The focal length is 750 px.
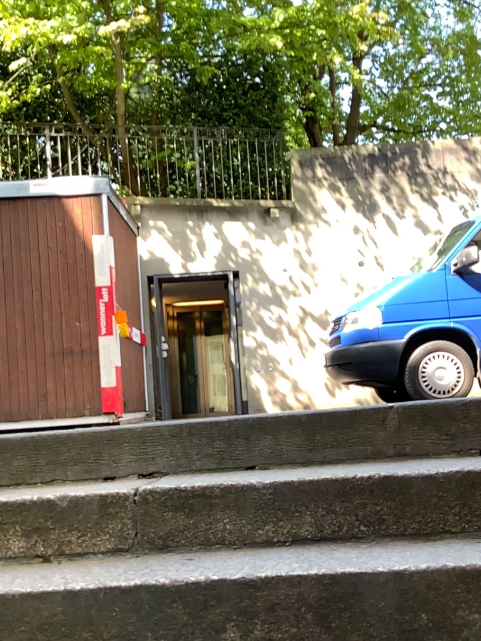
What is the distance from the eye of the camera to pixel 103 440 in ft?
7.61

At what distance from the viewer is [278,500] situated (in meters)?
1.89

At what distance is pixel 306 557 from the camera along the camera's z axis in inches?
66.4

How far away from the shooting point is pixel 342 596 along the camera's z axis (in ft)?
5.07

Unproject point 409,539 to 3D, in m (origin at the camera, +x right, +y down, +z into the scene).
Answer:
(0.41, 0.54, 1.80)

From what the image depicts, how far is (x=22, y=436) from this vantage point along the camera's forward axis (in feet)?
7.84

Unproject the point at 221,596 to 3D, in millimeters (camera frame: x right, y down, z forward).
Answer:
(-42, 592, 1590)

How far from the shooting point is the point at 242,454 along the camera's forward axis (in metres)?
2.23

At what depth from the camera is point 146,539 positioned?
1.92 m

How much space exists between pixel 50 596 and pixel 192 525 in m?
0.40

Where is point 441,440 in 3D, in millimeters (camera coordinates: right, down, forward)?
(579, 345, 2134)

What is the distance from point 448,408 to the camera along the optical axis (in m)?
2.17

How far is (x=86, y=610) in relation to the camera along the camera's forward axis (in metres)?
1.63
